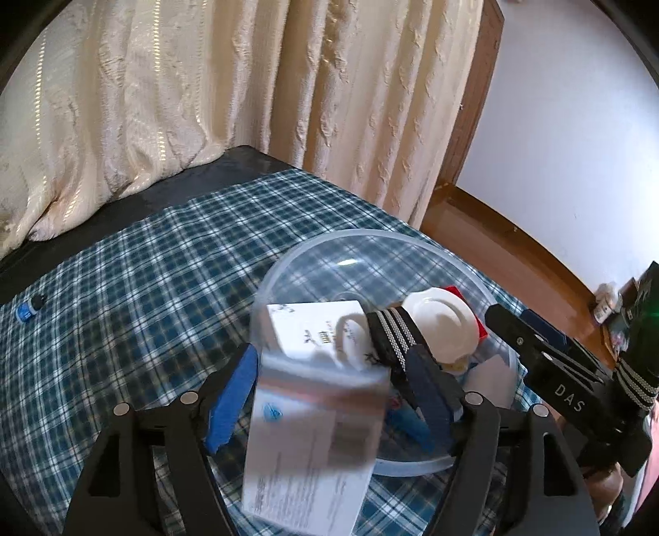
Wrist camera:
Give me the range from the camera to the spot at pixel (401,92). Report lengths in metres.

approximately 0.677 m

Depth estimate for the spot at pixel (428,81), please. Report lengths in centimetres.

approximately 72.2 cm

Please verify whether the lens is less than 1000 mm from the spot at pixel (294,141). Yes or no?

yes

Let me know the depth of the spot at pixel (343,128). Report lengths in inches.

approximately 27.4 in

